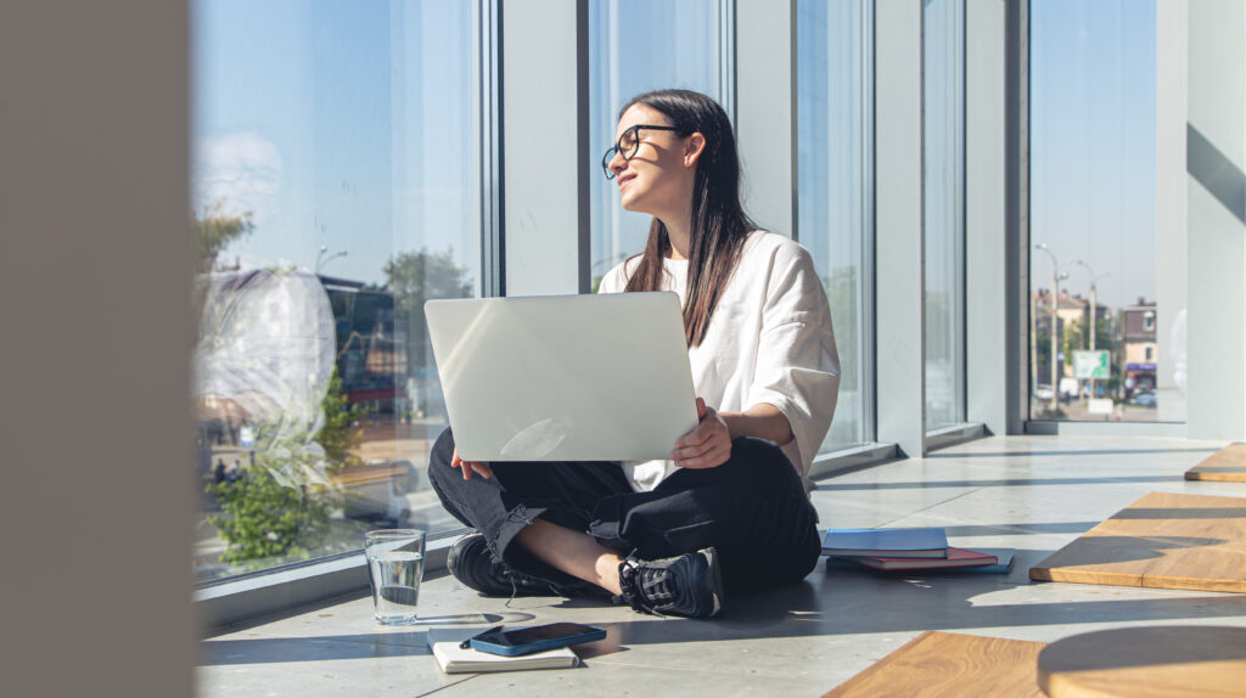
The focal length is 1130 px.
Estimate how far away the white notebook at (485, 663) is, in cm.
148.4
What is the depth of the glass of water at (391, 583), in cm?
179.2
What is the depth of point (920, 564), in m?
2.092
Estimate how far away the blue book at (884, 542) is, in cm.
218.8
